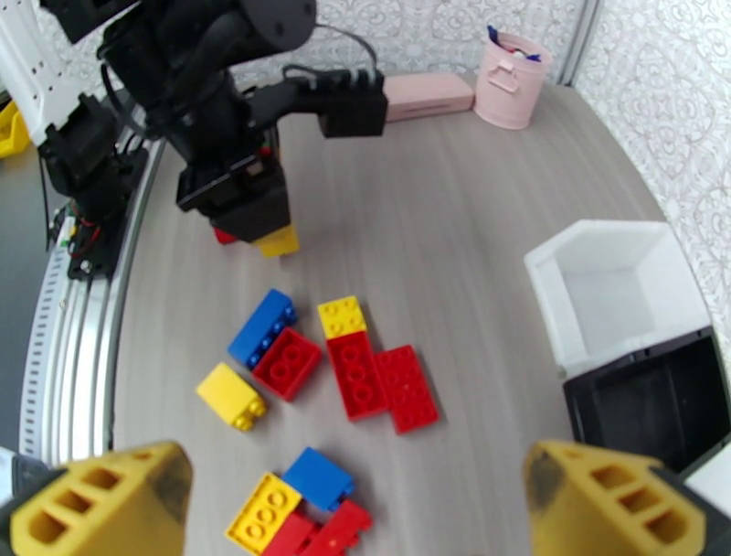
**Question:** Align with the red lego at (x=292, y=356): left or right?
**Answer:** left

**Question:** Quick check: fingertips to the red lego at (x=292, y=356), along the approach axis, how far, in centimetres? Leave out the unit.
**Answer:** 17.4

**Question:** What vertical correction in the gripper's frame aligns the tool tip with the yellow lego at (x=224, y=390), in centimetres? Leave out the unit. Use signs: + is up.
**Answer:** -10.4

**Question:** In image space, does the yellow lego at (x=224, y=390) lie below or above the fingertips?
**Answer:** above

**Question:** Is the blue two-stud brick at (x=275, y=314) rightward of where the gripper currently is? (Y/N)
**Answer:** N

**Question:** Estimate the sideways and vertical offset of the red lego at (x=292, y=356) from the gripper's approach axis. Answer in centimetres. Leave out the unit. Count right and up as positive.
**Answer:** -5.5, -10.0

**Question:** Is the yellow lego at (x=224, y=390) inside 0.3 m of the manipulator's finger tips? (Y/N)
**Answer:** Y

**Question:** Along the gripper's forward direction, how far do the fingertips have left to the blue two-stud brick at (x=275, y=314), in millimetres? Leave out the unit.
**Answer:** 190

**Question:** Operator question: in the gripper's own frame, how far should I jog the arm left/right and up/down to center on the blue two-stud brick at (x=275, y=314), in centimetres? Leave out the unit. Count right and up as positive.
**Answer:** -6.9, -7.1

